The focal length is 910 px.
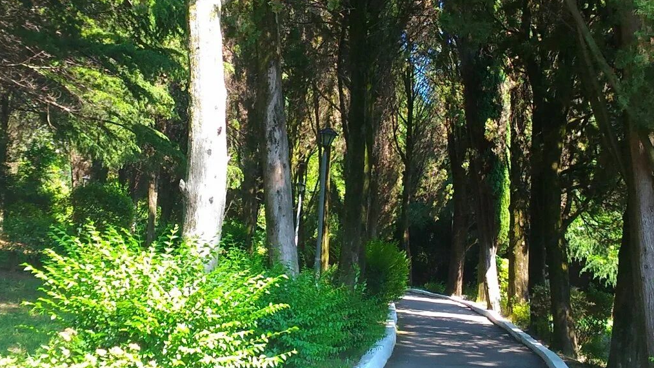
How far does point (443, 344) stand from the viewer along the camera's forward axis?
18533 mm

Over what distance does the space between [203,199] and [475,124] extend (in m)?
17.1

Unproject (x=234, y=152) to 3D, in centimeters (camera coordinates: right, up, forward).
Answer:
(-295, 103, 2925)

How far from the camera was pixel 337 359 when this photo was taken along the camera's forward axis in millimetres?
13007

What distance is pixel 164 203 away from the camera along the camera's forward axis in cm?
3334

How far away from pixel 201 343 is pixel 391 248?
1892 centimetres

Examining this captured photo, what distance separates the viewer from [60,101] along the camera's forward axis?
1800cm

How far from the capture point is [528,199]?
25.7 meters

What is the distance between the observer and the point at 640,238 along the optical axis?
11.5m

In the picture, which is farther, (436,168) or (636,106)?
(436,168)

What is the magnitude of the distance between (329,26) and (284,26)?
2.59 meters

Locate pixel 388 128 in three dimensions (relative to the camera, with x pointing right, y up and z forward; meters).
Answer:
(2.28, 2.05, 33.75)

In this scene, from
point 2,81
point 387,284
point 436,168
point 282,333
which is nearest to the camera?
point 282,333

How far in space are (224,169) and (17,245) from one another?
12.0m

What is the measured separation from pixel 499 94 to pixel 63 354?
68.2 feet

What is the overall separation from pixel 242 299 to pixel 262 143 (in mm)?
8115

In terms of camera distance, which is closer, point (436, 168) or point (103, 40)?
point (103, 40)

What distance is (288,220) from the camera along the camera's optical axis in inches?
593

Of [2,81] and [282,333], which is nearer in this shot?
[282,333]

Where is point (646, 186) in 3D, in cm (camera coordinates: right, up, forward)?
(408, -3, 1161)

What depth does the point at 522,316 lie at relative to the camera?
970 inches

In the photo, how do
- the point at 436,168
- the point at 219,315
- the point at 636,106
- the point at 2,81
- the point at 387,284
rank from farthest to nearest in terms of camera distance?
the point at 436,168
the point at 387,284
the point at 2,81
the point at 636,106
the point at 219,315

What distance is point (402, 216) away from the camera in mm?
40545
